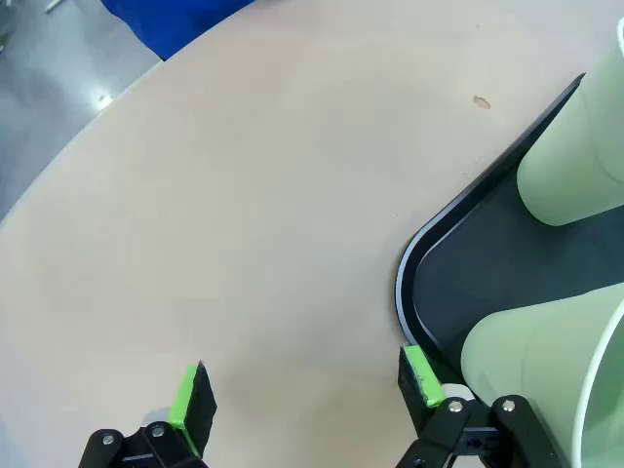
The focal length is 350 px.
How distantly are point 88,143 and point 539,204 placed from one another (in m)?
0.398

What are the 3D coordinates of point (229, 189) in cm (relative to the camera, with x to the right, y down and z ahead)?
(-6.2, -3.8, 26.5)

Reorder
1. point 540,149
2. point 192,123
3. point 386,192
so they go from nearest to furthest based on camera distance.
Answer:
point 540,149, point 386,192, point 192,123

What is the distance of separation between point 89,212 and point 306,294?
21.1 centimetres

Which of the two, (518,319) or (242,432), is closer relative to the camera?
(518,319)

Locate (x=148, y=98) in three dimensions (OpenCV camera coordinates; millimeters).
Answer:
(-153, -132, 293)

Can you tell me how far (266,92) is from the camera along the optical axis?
278mm

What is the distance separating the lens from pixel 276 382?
235mm

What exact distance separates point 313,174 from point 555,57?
27.6 cm

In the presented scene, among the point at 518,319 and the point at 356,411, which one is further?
the point at 356,411

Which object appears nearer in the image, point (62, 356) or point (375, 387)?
point (375, 387)

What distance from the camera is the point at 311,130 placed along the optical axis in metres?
0.267

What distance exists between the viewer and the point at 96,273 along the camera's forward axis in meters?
0.266

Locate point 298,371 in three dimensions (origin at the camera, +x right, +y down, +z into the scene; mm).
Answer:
(-8, 93, 235)

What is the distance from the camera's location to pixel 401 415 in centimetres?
22.2

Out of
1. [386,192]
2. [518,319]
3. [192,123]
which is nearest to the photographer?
[518,319]

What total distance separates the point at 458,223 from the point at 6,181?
6.698 ft

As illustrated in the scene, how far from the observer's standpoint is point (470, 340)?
212 mm

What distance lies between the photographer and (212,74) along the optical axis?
11.37 inches

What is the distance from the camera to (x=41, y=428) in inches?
9.67

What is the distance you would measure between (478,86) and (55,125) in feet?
5.980

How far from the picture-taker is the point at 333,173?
25.8cm

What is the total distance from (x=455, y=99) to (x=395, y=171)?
86 millimetres
